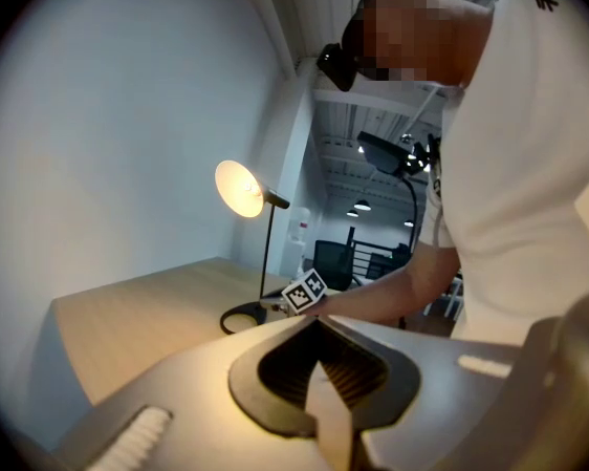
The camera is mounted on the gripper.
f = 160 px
**Question:** Distance of the surface at (242, 354) from the lens? (Unit: centimeters) Reply in plain English.
**Answer:** The camera is 5.8 centimeters from the surface at (242, 354).

**Question:** How far is the marker cube from me, looking through this camera? (Unit: centimeters) Reply in plain English.
**Answer:** 37.0 centimeters.

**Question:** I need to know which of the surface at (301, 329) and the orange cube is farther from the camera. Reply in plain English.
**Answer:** I don't see the orange cube anywhere in the frame.

